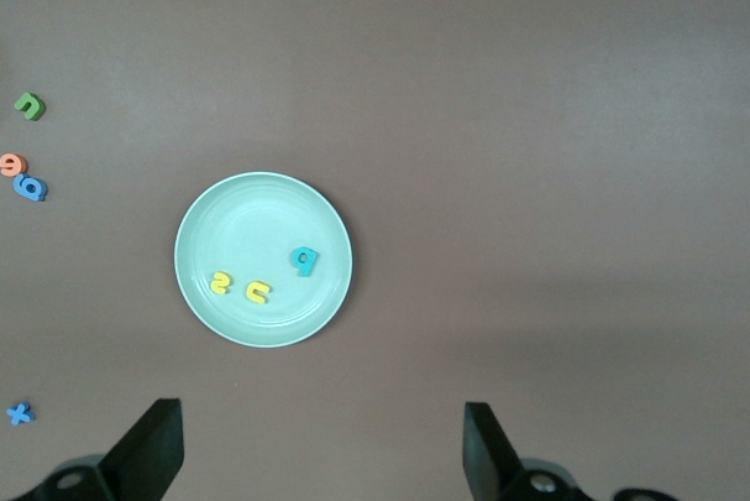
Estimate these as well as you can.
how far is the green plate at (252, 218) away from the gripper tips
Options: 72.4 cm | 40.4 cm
40.4 cm
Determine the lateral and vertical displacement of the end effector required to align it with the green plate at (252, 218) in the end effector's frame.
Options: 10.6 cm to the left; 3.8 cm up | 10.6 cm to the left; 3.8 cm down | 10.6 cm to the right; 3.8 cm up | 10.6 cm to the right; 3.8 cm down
10.6 cm to the left; 3.8 cm up
